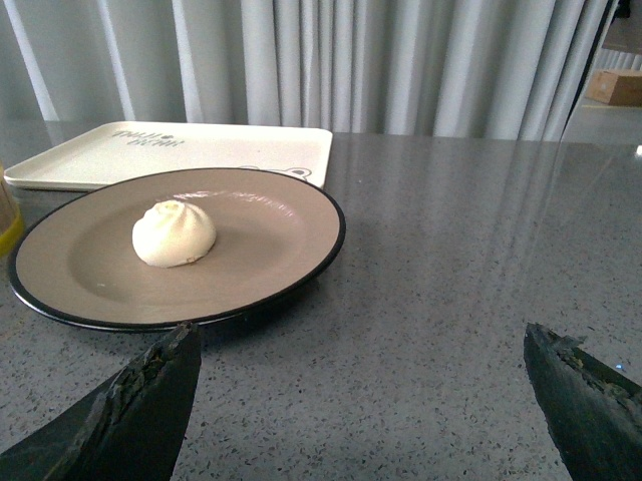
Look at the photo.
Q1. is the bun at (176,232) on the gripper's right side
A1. No.

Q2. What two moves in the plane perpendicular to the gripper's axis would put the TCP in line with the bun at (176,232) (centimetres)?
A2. Aligning the claw with the bun at (176,232) in the gripper frame takes 10.8 centimetres left and 6.0 centimetres down.

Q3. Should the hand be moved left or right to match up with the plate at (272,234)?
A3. The answer is left.

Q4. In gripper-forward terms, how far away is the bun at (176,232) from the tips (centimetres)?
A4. About 16.5 centimetres along the axis.

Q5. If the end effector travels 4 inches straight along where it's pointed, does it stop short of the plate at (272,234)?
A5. Yes.

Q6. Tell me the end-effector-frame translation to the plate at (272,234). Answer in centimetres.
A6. The gripper should go 4.8 centimetres left, 8.4 centimetres down and 20.6 centimetres forward.

